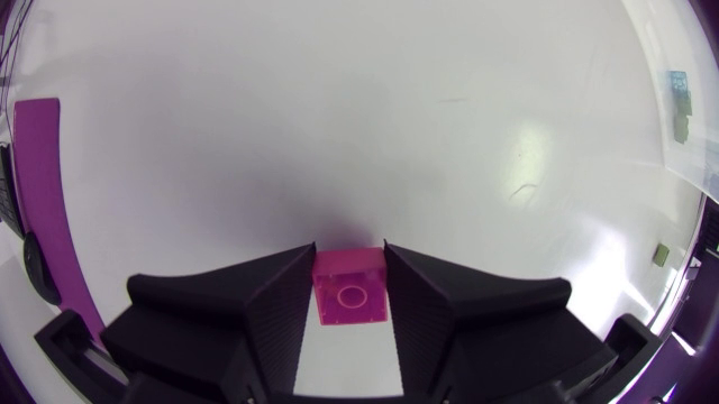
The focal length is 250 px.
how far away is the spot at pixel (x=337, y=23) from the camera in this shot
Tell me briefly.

The depth of the spot at pixel (x=337, y=23) is 10 centimetres.

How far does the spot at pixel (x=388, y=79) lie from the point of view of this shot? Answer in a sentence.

From where the picture was taken, the spot at pixel (x=388, y=79) is about 10 centimetres away.

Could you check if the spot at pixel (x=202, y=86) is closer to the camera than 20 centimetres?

yes

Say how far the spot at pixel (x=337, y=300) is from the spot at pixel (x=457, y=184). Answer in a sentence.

Measured point to point, the spot at pixel (x=337, y=300) and the spot at pixel (x=457, y=184) are 8 centimetres apart.

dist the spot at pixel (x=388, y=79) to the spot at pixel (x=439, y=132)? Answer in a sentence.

The spot at pixel (x=388, y=79) and the spot at pixel (x=439, y=132) are 3 centimetres apart.

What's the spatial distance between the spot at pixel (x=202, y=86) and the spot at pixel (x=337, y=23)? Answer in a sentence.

Going straight from the spot at pixel (x=202, y=86) to the spot at pixel (x=337, y=23) covers 7 centimetres.

